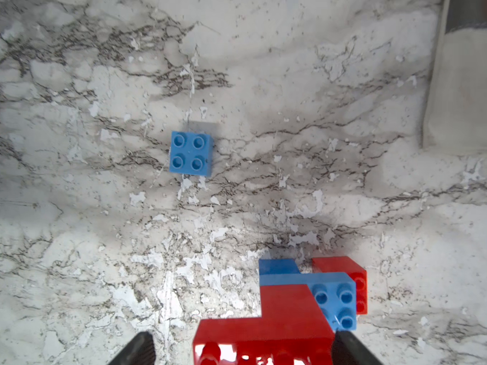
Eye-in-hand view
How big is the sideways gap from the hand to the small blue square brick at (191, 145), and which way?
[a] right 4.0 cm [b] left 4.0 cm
b
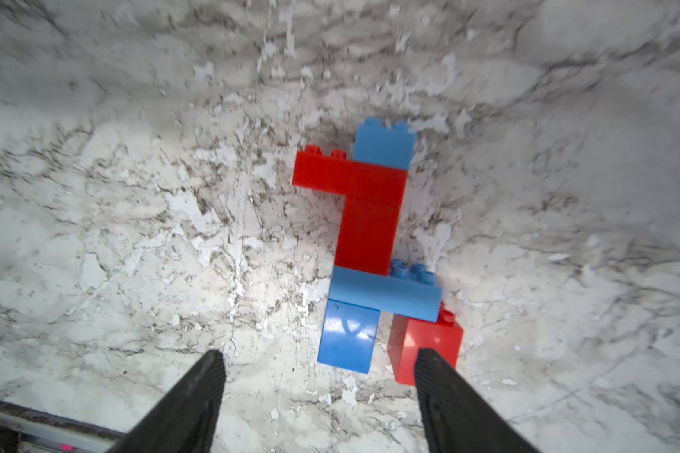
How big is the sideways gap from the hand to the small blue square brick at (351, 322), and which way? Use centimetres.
Right 1.9 cm
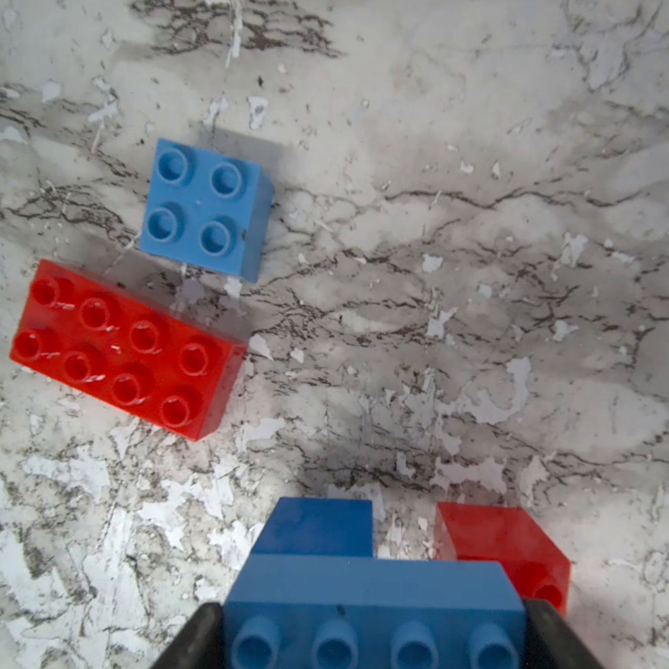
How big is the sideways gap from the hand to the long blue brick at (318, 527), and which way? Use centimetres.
Left 1.4 cm
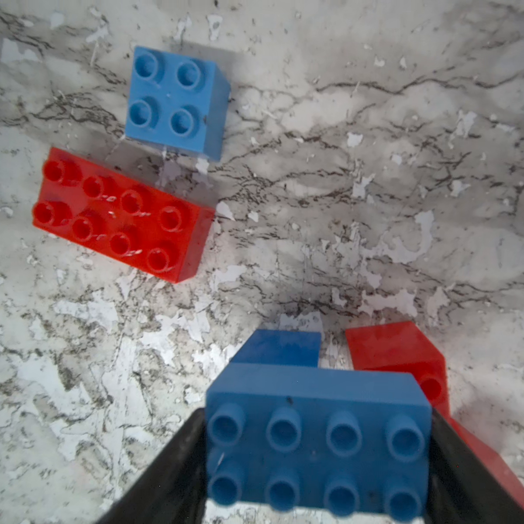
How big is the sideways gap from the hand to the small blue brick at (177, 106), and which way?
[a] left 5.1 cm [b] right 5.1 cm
a
